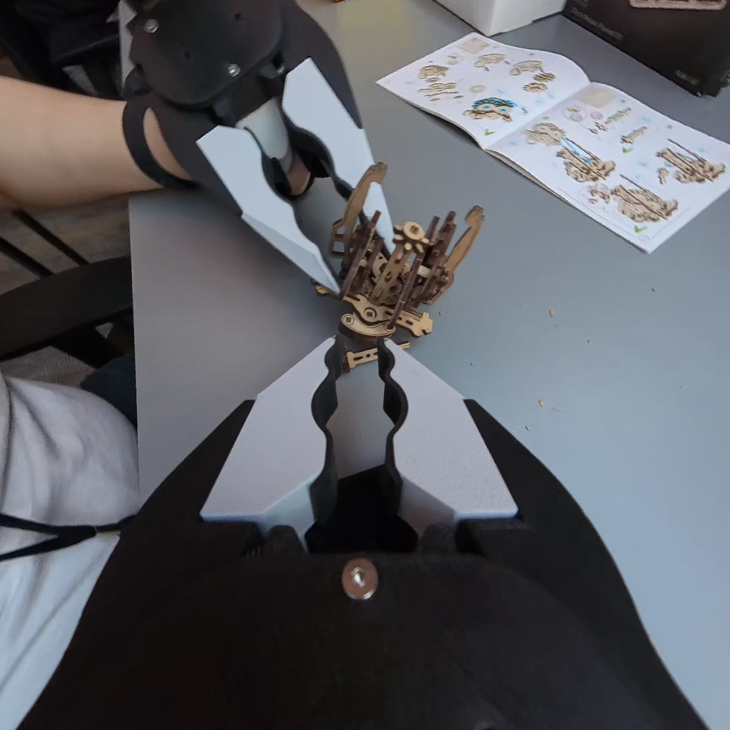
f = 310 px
Operator: depth from camera for pixel (481,494)
Robot: 6.7cm
Operator: Pixel (66,339): less than 20cm from camera? (yes/no)
Robot: no
Operator: Is pixel (433,264) farther from the camera than pixel (632,42), or is it the other way around?
Robot: pixel (632,42)
Operator: Report the depth difference of pixel (487,157) with respect to pixel (308,463).
Robot: 18.7cm
